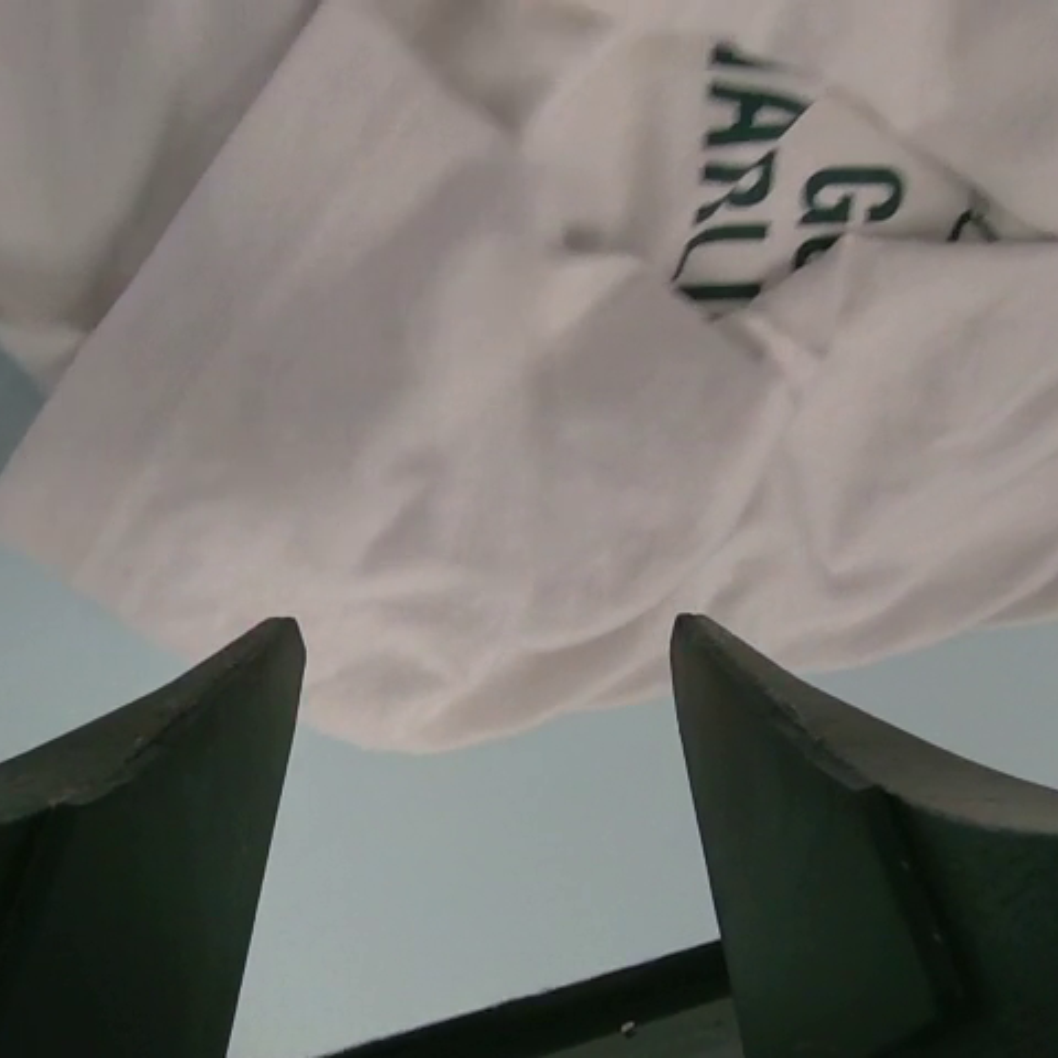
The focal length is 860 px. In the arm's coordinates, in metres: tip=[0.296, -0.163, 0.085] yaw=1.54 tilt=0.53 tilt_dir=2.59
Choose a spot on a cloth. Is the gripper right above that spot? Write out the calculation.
Cloth: at (532, 329)
Spot straight below the gripper: (408, 492)
Error right in the picture ~ 0.032 m
Error up in the picture ~ 0.037 m
Picture right, in the arm's axes = (cos(yaw), sin(yaw)) = (cos(1.54), sin(1.54)) = (0.031, 1.000)
Picture up, in the arm's axes = (-sin(yaw), cos(yaw)) = (-1.000, 0.031)
Move = error right * picture right + error up * picture up = 0.032 * (0.031, 1.000) + 0.037 * (-1.000, 0.031) = (-0.036, 0.033) m
Target = tip + move = (0.296, -0.163) + (-0.036, 0.033) = (0.260, -0.130) m
Length of the move = sqrt((-0.036)**2 + 0.033**2) = 0.049 m
Lined up (within 0.02 m)? 0.049 >= 0.02, so no
